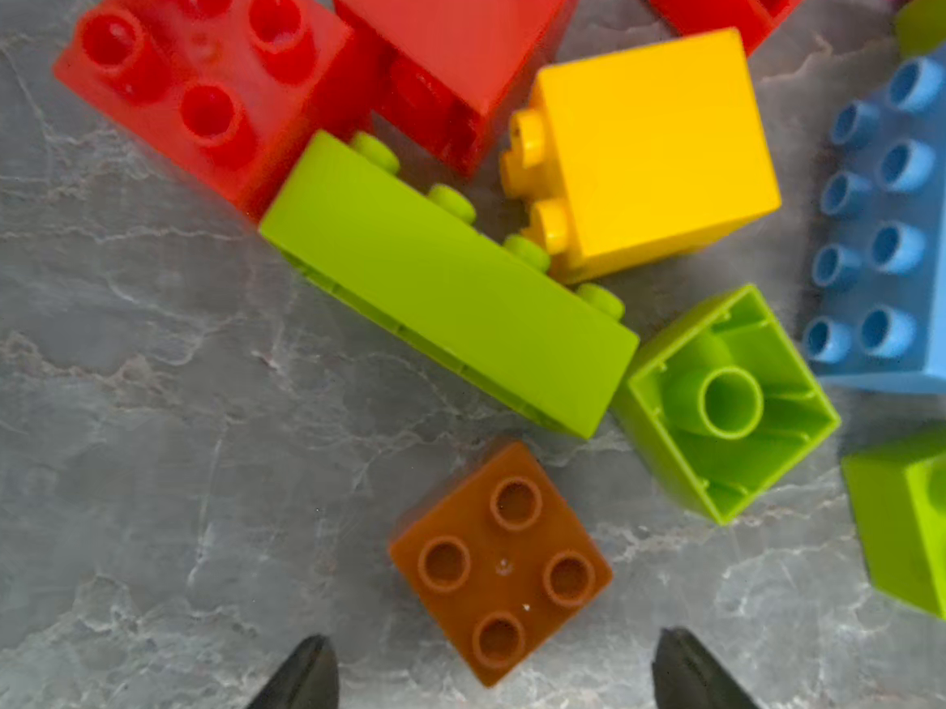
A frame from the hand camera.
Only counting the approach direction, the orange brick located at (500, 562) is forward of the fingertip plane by 1.1 centimetres.
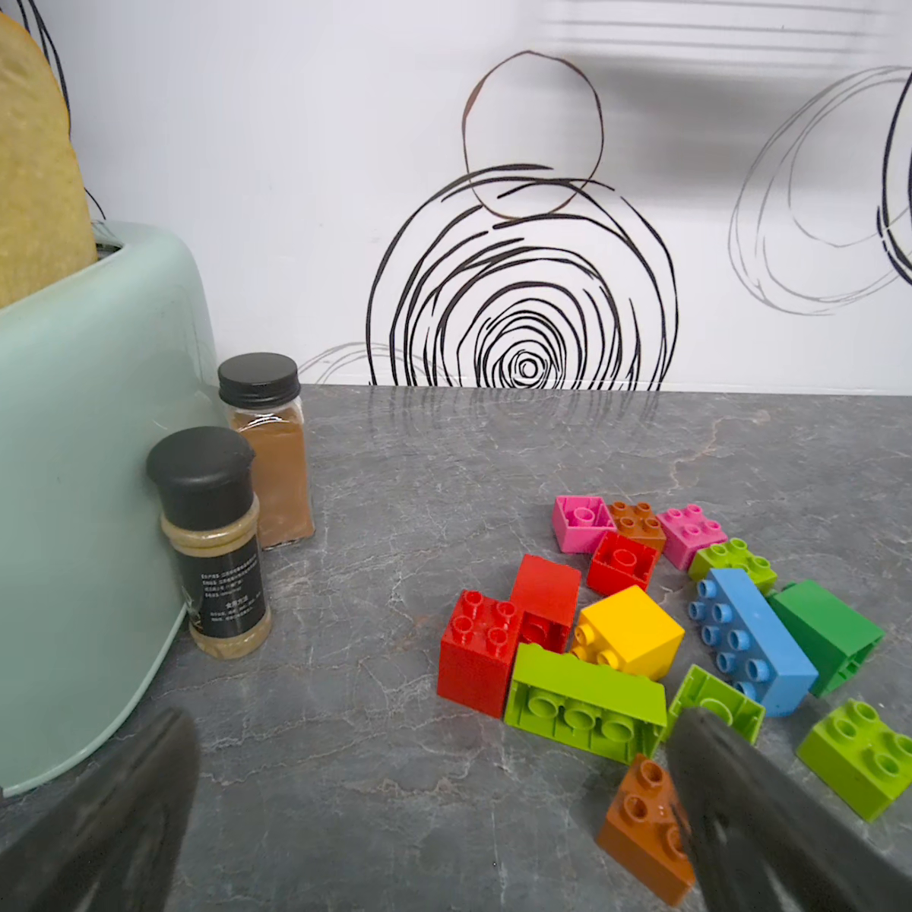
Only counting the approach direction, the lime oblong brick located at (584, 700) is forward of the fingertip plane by 8.6 centimetres.
